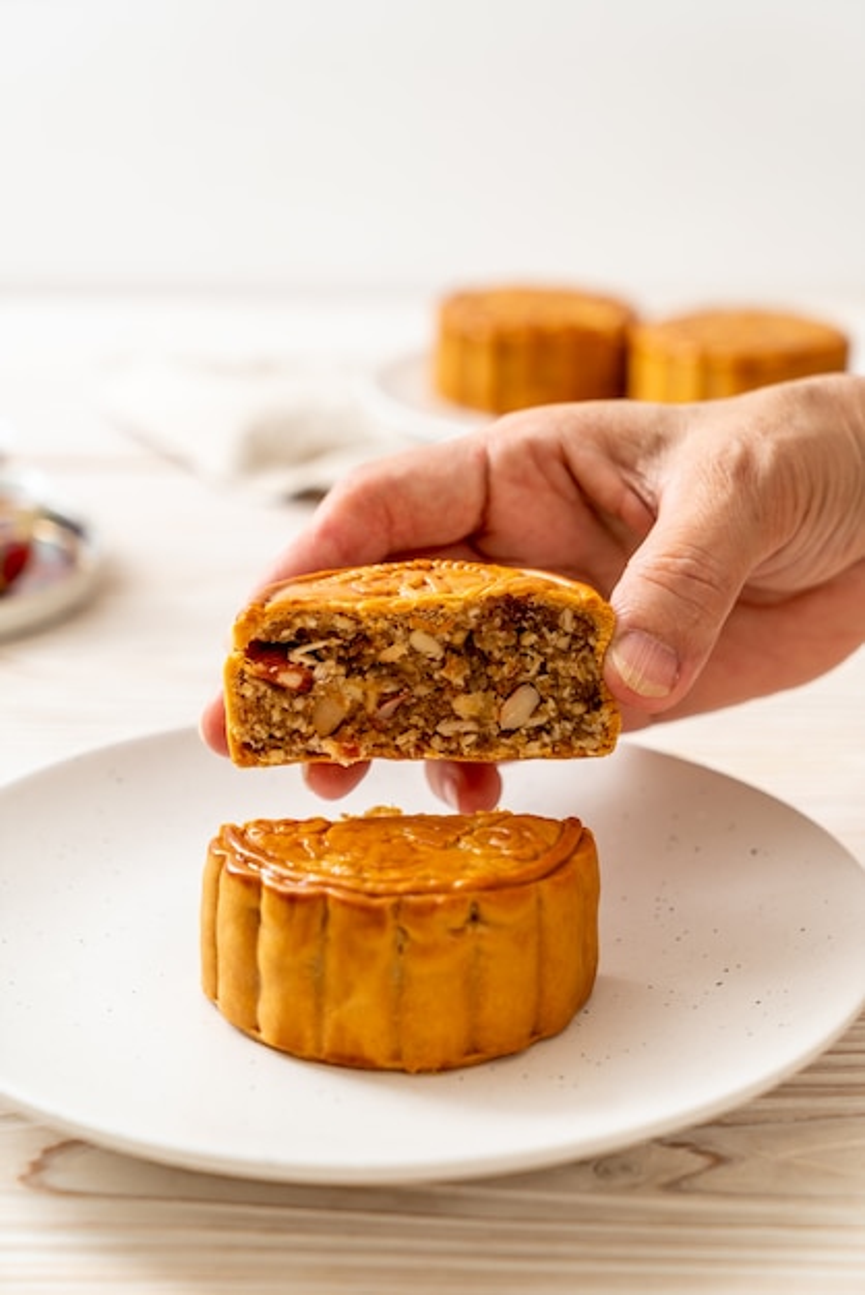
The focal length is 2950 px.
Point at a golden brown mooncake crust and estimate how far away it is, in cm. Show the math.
Position in the image: (400, 936)
Endpoints: (201, 940), (594, 927)
Span in the image = √((594 − 201)² + (940 − 927)²) = 393 px
True span ≈ 7.4 cm
Depth = focal length × true span ÷ span in the image = 2950 × 7.4 ÷ 393 = 55.5 cm
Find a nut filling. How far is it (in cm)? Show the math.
Position in the image: (423, 681)
Endpoints: (228, 694), (601, 673)
Span in the image = √((601 − 228)² + (694 − 673)²) = 374 px
True span ≈ 7.6 cm
Depth = focal length × true span ÷ span in the image = 2950 × 7.6 ÷ 374 = 59.9 cm
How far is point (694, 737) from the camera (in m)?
0.743
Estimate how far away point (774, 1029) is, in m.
0.546
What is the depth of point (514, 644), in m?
0.600
